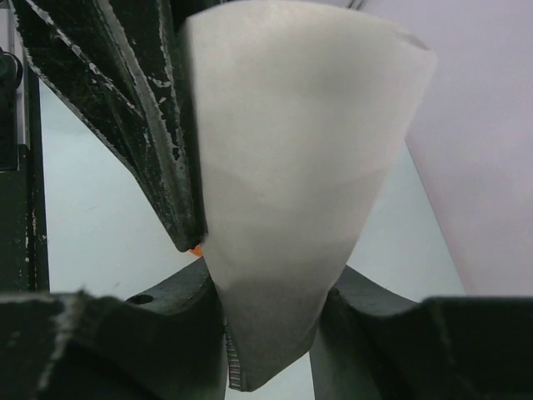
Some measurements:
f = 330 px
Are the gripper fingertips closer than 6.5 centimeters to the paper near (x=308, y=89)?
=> no
